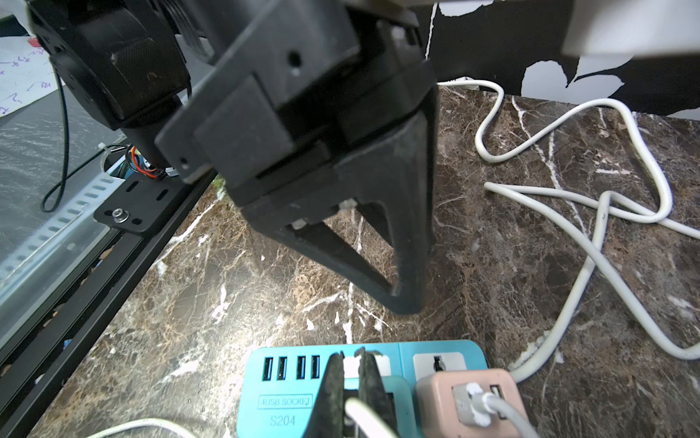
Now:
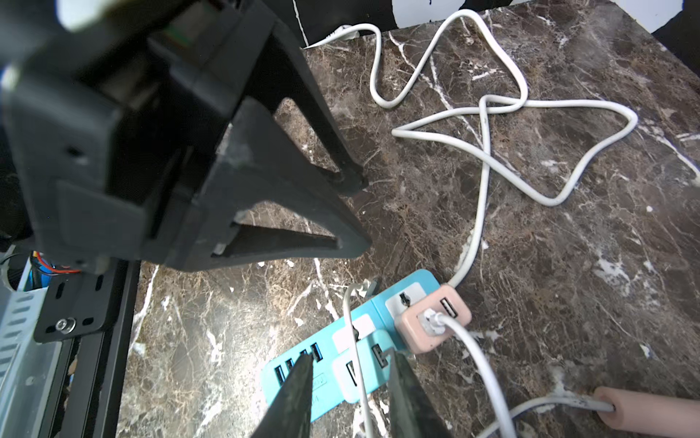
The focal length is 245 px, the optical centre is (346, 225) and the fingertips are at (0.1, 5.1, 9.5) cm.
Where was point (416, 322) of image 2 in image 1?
[449, 394]
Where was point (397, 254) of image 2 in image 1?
[444, 312]
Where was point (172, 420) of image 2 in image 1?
[150, 352]
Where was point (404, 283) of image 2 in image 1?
[443, 345]
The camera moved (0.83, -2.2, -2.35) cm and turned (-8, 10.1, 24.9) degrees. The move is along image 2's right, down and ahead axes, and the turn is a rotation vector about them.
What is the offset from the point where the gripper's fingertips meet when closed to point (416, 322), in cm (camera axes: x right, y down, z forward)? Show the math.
Match in image 1: (449, 394)
Lens distortion: small, but non-square pixels can throw off triangulation
Depth ~ 15.2 cm
Right of the camera ~ 4.4 cm
Down from the camera ~ 5.6 cm
From the fingertips = (right, down, depth) - fingertips = (4.4, 5.6, 15.2) - (0.1, 5.1, 9.5) = (4.3, 0.5, 5.7) cm
If I closed now, would that point be between the fingertips? no
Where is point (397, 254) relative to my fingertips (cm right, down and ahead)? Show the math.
Match in image 1: (444, 312)
Lens distortion: small, but non-square pixels can throw off triangulation
Depth ~ 24.9 cm
Right of the camera = (x - centre x) * depth / focal length = (397 - 346) * 24.9 / 245 = 5.2 cm
Down from the camera = (y - centre y) * depth / focal length = (254 - 225) * 24.9 / 245 = 2.9 cm
From the fingertips = (right, down, depth) - fingertips = (5.2, 2.9, 24.9) - (0.1, 5.1, 9.5) = (5.1, -2.2, 15.4) cm
If I closed now, would that point be between the fingertips? no
